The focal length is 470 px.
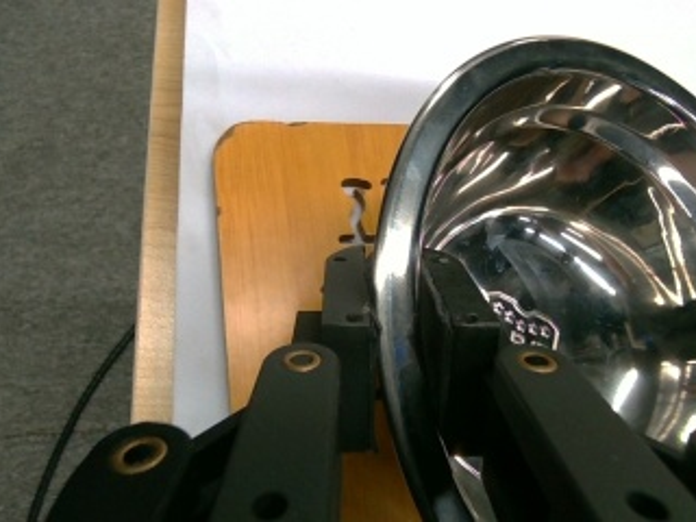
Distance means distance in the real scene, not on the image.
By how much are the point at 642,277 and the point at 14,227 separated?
0.93 meters

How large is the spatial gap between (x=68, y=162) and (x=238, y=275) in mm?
888

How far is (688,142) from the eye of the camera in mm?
143

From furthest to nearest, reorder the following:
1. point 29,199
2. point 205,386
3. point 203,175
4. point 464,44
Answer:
1. point 29,199
2. point 464,44
3. point 203,175
4. point 205,386

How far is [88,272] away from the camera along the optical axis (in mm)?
798

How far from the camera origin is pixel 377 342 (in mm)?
82

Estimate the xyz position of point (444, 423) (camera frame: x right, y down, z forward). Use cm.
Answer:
(1.6, 2.7, 7.8)

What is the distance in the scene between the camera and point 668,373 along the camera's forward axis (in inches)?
5.92

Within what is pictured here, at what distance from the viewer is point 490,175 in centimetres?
14.7

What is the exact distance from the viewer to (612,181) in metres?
0.16

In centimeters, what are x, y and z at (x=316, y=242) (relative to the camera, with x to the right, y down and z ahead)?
(-0.9, -0.6, 14.2)

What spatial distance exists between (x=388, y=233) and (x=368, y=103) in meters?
0.10

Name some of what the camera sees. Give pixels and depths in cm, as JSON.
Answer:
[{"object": "board", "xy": [290, 218], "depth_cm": 14.3}, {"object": "grey carpet", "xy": [7, 238], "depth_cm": 79.1}]

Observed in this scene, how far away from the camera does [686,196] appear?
152 mm

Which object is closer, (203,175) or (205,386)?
(205,386)

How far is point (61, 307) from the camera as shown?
77.1cm

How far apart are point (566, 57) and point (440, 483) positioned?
104 mm

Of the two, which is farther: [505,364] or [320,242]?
[320,242]
